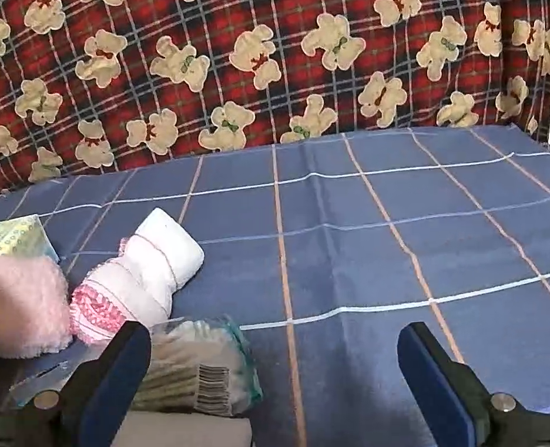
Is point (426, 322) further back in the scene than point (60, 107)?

no

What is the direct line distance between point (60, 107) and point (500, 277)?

50.6 cm

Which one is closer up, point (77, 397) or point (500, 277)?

point (77, 397)

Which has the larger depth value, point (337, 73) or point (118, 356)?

point (337, 73)

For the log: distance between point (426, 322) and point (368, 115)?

32.0 cm

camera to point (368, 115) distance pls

44.0 cm

